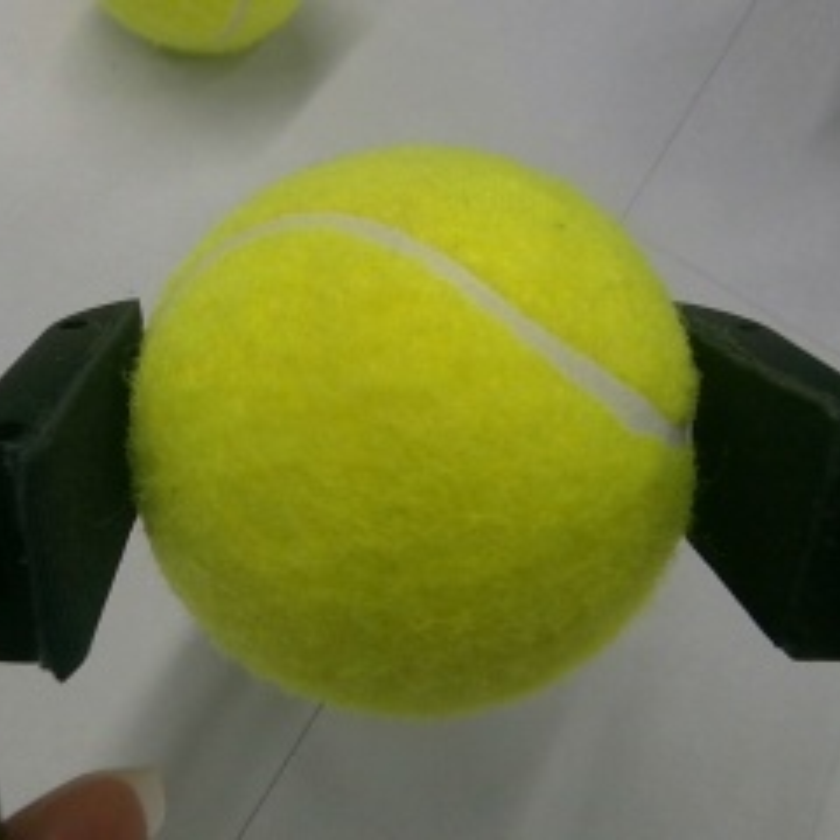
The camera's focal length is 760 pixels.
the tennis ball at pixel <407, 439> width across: 6.5 cm.
